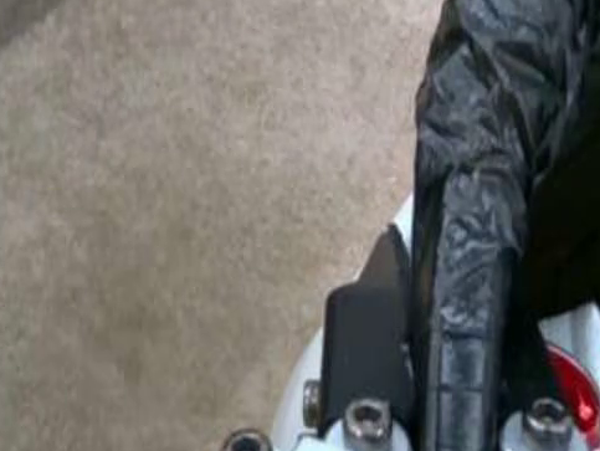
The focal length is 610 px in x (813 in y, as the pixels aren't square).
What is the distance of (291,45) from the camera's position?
60.5 centimetres

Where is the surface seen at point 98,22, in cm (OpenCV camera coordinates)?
(-18.1, -13.7, 58.7)

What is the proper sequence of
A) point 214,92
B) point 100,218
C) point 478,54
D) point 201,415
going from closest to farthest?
point 478,54 → point 201,415 → point 100,218 → point 214,92

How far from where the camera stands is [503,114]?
108mm

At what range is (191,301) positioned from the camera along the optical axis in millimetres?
478

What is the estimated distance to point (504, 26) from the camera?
0.370 feet

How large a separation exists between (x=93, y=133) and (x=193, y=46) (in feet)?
0.373

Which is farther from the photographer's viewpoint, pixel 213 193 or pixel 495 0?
pixel 213 193

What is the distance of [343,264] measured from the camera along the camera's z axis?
50.6 cm

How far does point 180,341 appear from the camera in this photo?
1.520 ft

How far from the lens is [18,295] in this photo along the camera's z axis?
1.527 ft

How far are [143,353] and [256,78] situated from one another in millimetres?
226

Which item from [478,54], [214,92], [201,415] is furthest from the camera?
[214,92]

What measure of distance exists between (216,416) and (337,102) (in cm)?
25.5

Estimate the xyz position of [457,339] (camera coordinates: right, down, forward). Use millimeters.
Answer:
(25, 14, 95)

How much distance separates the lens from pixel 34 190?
1.655ft

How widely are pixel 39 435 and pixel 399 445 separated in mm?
390

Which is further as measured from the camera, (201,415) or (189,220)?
(189,220)

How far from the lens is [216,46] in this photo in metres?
0.593

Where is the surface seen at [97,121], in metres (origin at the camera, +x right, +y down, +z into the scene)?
(-0.169, -0.065, 0.540)

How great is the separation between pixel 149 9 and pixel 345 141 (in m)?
0.209

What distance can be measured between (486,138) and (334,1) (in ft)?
1.820

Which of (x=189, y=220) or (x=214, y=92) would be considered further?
(x=214, y=92)
